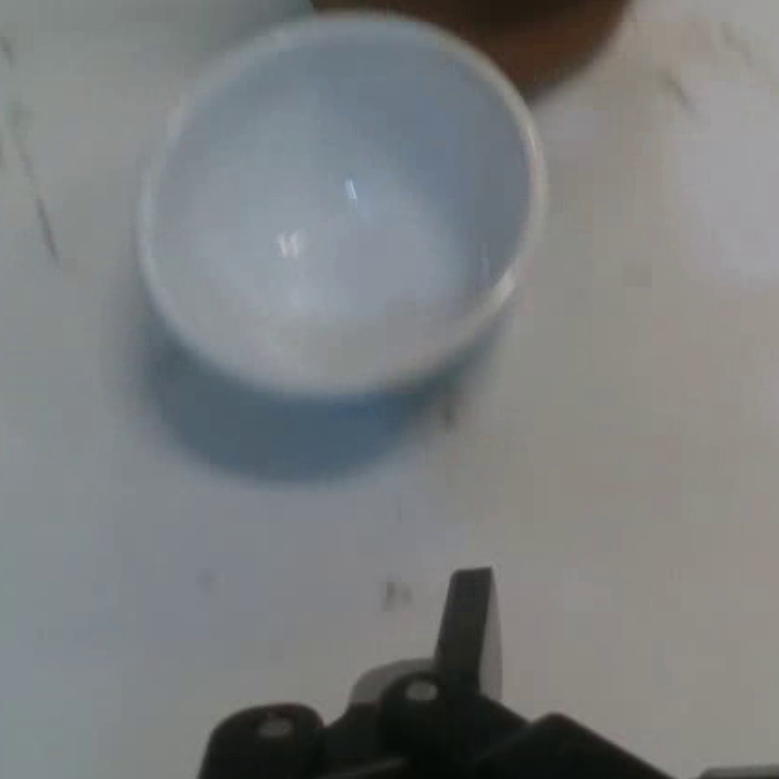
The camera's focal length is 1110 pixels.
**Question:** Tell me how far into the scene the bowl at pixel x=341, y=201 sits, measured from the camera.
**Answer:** 454 millimetres

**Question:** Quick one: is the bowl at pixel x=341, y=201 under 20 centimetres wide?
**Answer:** yes

